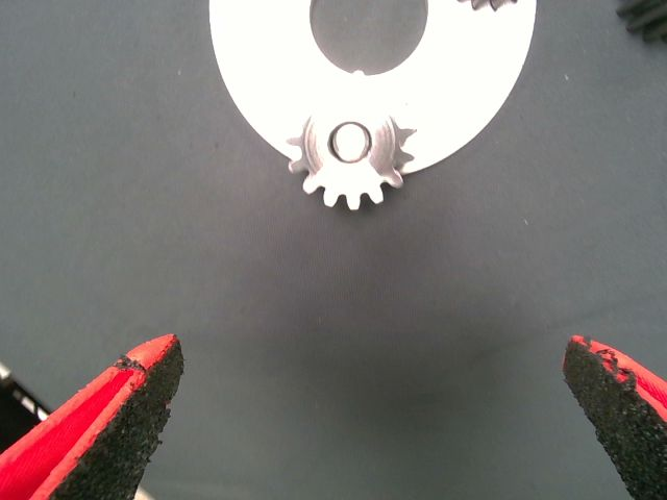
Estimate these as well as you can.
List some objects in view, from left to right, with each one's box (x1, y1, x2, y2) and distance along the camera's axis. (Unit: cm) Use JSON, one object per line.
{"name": "white ring", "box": [209, 0, 536, 174], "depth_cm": 16.6}
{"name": "silver metal gear", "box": [288, 114, 415, 210], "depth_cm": 15.2}

